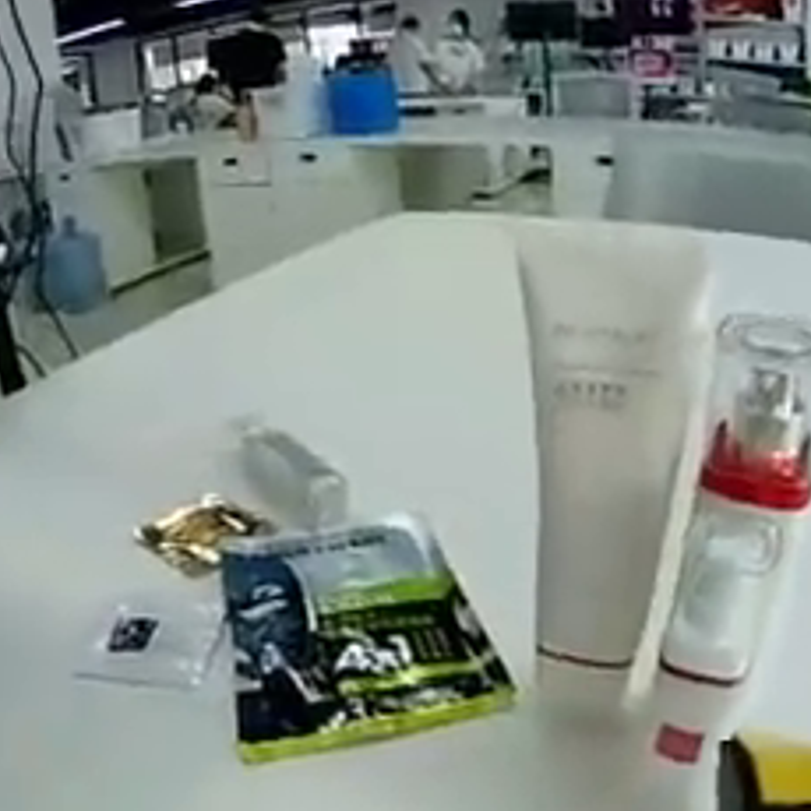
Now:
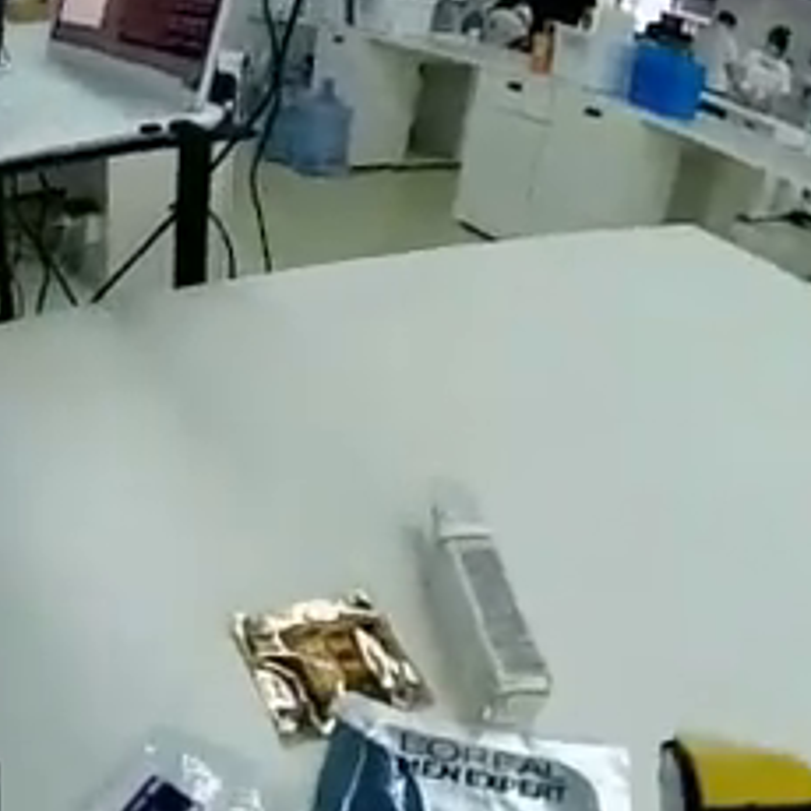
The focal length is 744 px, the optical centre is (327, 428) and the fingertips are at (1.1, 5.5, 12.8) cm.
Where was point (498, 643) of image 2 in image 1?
[305, 474]
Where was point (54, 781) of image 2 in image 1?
[51, 652]
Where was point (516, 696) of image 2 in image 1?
[323, 492]
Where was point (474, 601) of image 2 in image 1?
[281, 461]
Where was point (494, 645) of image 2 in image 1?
[300, 473]
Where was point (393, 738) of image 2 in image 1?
[261, 549]
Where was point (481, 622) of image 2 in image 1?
[290, 470]
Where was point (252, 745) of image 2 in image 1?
[174, 586]
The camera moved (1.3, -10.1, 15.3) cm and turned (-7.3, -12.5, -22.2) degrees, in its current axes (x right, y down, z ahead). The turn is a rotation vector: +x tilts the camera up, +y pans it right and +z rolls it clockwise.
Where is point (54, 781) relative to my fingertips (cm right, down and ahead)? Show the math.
In image 1: (51, 652)
Lens distortion: too large to triangulate
Depth: about 22.5 cm
Right of the camera: about -9.5 cm
Down from the camera: about 12.3 cm
From the fingertips = (right, down, depth) - fingertips = (-9.5, 12.3, 22.5) - (1.1, 5.5, 12.8) = (-10.6, 6.8, 9.7) cm
Would the fingertips close on that exact spot? no
